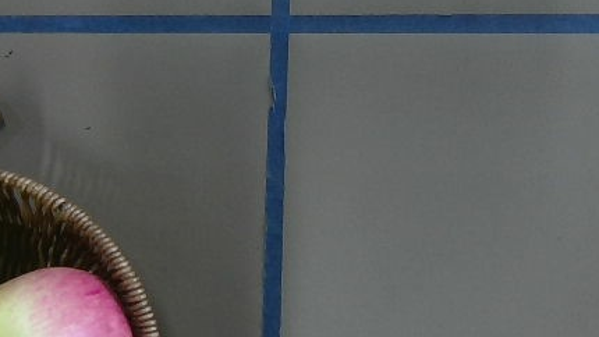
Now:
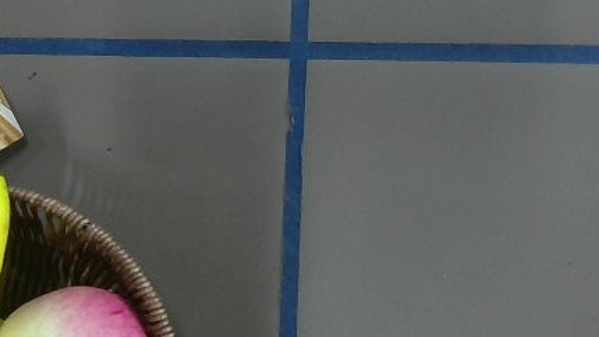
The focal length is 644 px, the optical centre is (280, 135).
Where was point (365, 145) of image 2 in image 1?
[349, 121]
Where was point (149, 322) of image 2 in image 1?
[128, 302]
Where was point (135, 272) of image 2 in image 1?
[113, 251]
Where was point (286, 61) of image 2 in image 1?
[267, 36]
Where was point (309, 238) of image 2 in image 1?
[293, 217]
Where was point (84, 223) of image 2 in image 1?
[59, 202]
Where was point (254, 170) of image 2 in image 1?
[236, 148]
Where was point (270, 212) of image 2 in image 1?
[253, 190]
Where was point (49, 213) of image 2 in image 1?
[24, 193]
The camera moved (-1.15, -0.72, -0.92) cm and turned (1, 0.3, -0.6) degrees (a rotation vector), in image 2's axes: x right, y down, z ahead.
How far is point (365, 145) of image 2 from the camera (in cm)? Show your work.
Same point in image 1: (349, 121)
Lens distortion: small
Corrected for the turn = (349, 121) rotated by (-1, -0.3, 0.6) degrees = (346, 133)
Disparity in x = 346 − 365 = -19 px
Pixels from centre = 346 − 280 = 66 px
Depth = (focal length × move right − pixels from centre × move ahead) ÷ disparity = (644 × (-1.15) − 66 × (-0.92)) ÷ (-19) = (-740.6 − (-60.72)) ÷ (-19) = -679.88 ÷ (-19) = 35.8 cm
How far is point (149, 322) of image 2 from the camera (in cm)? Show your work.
Same point in image 1: (128, 302)
Lens distortion: small
Corrected for the turn = (128, 302) rotated by (-1, -0.3, 0.6) degrees = (122, 313)
Disparity in x = 122 − 149 = -27 px
Pixels from centre = 122 − 280 = -158 px
Depth = (focal length × move right − pixels from centre × move ahead) ÷ disparity = (644 × (-1.15) − (-158) × (-0.92)) ÷ (-27) = (-740.6 − 145.36) ÷ (-27) = -885.96 ÷ (-27) = 32.8 cm
